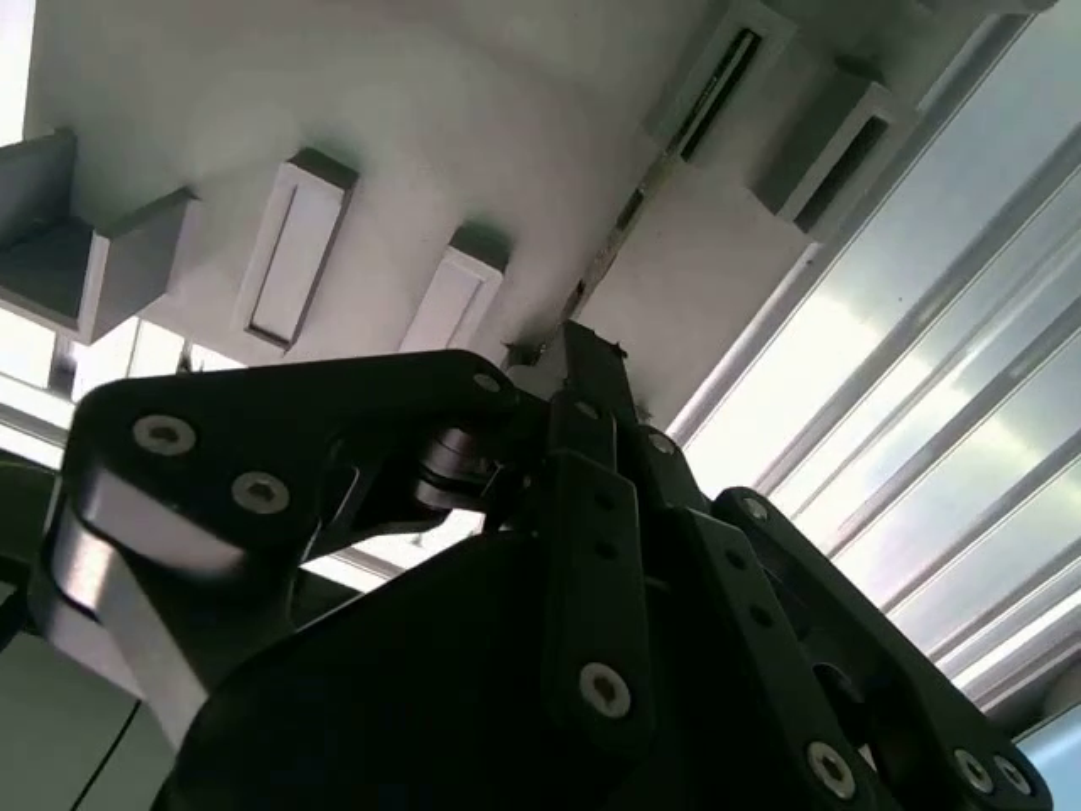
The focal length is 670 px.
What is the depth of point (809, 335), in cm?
21.1
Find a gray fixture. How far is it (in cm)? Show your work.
Pixel: (313, 185)
Endpoints: (257, 235), (325, 261)
Size in pixels = sqrt((325 - 257)^2 + (261 - 235)^2) = 73 px
True size: about 1.9 cm
Distance from the camera = focal length * true size / size in pixels = 670 * 1.9 / 73 = 17.4 cm
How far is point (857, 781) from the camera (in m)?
0.065
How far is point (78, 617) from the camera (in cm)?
7.8
